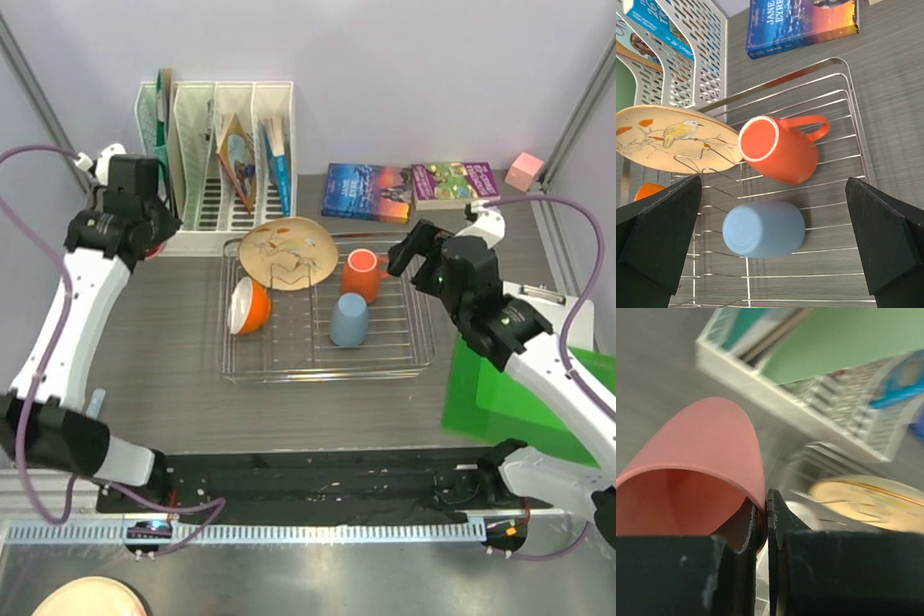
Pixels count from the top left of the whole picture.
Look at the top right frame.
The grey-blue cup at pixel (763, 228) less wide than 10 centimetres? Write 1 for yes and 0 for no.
1
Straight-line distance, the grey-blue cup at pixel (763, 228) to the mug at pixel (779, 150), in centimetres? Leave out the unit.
8.7
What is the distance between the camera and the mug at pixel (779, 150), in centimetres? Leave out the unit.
28.5
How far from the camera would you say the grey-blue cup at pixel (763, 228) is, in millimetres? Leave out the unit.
262
